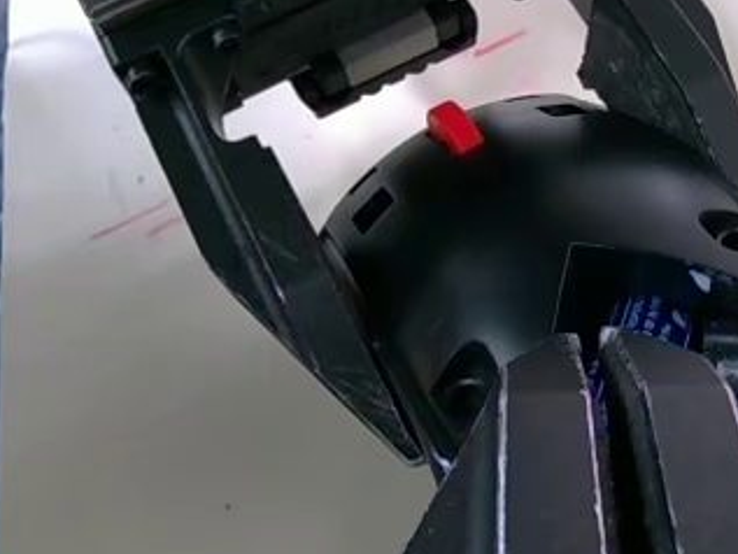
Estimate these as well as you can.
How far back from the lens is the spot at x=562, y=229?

Its depth is about 12.3 centimeters.

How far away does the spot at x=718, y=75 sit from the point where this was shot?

The camera is 13.6 centimeters from the spot at x=718, y=75.

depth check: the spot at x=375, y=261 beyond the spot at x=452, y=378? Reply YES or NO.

YES

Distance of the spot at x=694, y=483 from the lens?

6.3 centimeters, roughly.

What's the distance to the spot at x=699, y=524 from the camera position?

6.0 centimeters from the camera.

